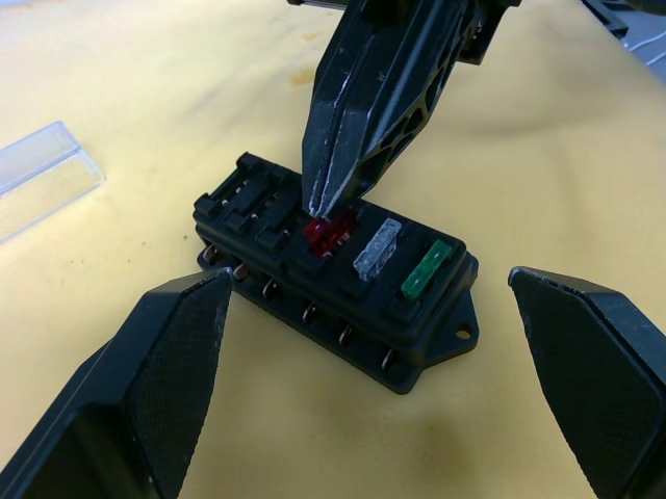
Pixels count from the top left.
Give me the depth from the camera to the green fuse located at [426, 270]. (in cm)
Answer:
I'd estimate 11.6 cm.
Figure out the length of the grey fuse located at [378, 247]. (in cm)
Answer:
I'd put the grey fuse located at [378, 247] at 2.0 cm.
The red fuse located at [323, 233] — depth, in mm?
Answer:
The camera is 125 mm from the red fuse located at [323, 233].
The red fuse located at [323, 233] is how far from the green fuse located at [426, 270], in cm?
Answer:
I get 3.2 cm.
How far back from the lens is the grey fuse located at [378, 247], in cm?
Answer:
About 11.9 cm.
